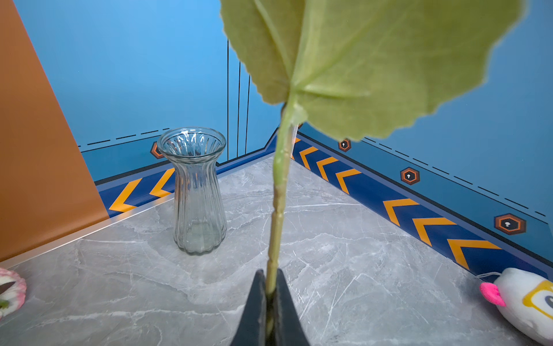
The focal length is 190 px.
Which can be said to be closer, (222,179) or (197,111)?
(197,111)

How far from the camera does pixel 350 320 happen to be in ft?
1.074

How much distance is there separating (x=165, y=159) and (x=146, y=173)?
0.167ft

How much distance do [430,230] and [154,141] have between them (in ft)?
2.426

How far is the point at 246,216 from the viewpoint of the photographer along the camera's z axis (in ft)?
1.571

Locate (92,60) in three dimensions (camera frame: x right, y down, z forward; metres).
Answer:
(-0.290, -0.167, 0.317)

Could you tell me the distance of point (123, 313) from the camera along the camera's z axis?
295 millimetres

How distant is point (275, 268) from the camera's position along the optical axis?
0.261 ft

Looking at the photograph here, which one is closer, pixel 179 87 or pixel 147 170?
pixel 179 87

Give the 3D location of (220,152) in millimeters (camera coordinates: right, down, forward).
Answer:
(-72, -23, 286)

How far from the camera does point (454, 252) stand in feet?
1.642

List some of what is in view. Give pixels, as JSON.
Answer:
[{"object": "empty clear glass vase", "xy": [194, 191]}]

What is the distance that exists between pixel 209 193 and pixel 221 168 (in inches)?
11.85

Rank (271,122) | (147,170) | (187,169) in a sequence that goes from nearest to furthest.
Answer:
(187,169), (147,170), (271,122)

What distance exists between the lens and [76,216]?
1.316 feet

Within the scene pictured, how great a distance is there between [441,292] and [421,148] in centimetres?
29.9

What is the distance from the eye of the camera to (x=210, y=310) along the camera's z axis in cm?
31.3

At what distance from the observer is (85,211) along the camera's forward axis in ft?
1.340
